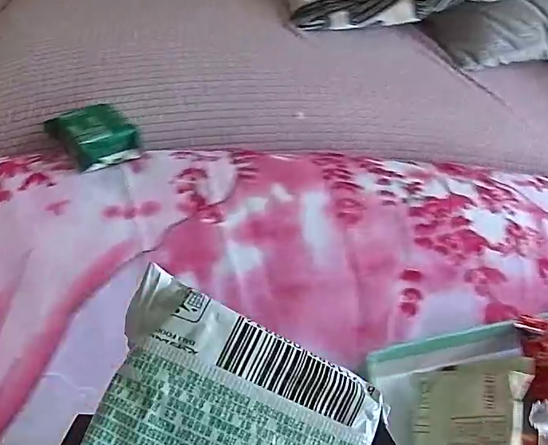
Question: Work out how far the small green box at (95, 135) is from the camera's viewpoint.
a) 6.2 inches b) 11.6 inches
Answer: b) 11.6 inches

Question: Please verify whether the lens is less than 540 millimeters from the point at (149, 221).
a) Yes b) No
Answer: a) Yes

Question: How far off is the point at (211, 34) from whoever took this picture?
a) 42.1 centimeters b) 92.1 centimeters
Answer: a) 42.1 centimeters

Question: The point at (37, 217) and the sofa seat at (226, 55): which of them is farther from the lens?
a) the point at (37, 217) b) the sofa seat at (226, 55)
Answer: b) the sofa seat at (226, 55)

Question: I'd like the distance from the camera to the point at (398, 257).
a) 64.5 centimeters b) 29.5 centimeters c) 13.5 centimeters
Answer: b) 29.5 centimeters

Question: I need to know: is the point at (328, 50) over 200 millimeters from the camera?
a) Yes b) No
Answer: a) Yes

